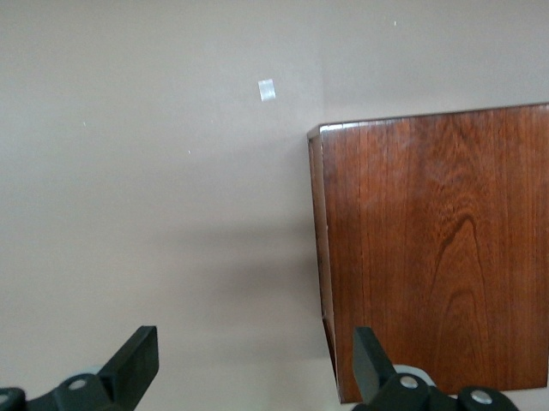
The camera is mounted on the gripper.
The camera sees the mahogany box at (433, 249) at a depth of 37.4 cm.
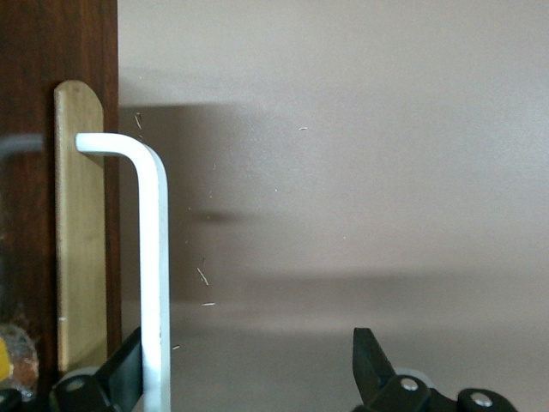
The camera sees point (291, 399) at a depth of 28.2 cm.
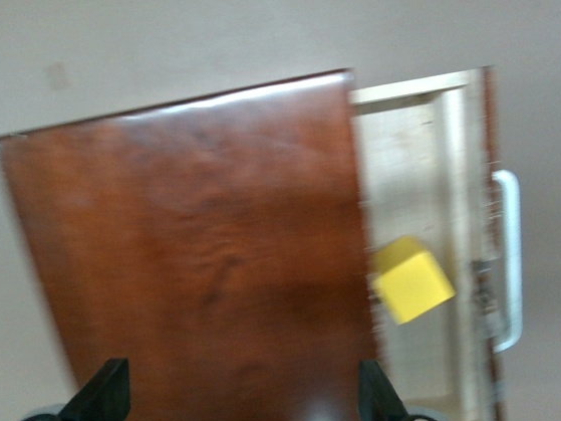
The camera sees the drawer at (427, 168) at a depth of 46.7 cm.
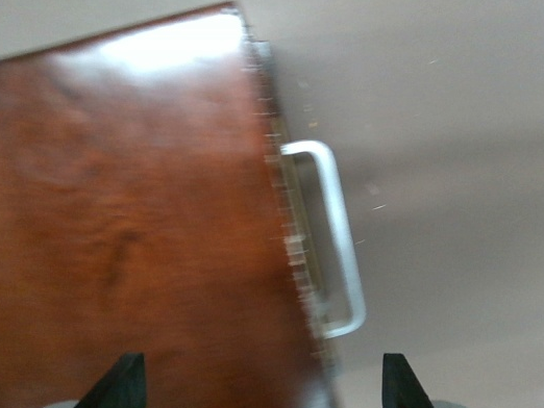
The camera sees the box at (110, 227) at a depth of 25.7 cm.
